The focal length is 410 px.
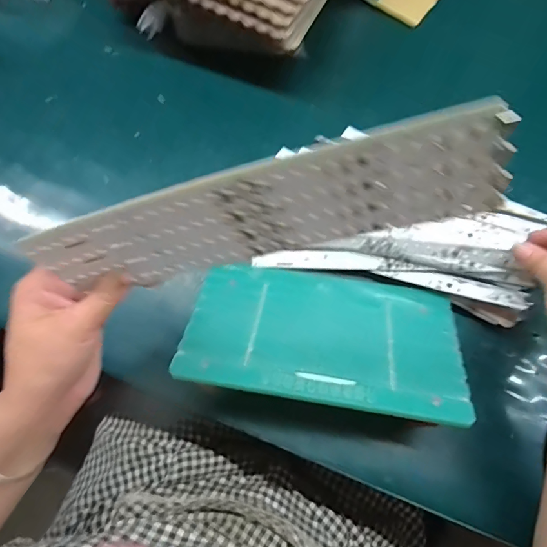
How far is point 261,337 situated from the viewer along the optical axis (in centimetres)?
35.6

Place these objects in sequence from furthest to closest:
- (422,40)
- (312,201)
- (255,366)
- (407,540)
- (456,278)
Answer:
(422,40) → (407,540) → (456,278) → (255,366) → (312,201)

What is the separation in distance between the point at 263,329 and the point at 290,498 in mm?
229

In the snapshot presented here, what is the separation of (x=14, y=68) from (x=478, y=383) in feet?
2.272

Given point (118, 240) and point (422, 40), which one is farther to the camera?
point (422, 40)

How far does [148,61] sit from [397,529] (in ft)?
2.185

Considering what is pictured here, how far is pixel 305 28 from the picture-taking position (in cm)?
46.6

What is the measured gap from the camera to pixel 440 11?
1.801ft

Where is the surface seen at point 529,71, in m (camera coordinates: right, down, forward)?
(0.330, -0.260, 0.522)

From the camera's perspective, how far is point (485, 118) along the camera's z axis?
18.4 cm

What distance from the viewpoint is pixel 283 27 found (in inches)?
17.39

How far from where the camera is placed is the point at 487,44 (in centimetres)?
53.4

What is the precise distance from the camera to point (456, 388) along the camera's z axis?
0.329 m

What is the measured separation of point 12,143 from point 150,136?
0.173 meters

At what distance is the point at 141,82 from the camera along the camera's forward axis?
1.750 feet

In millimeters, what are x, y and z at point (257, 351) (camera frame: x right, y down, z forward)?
(-13, 67, 345)

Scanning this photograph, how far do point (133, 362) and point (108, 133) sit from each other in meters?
0.293

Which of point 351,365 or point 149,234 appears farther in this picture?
point 351,365

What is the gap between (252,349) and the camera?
0.346m

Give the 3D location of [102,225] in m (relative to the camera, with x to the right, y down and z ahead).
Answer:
(-0.105, -0.029, 0.249)

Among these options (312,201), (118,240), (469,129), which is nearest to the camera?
(469,129)

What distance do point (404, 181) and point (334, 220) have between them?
46 millimetres
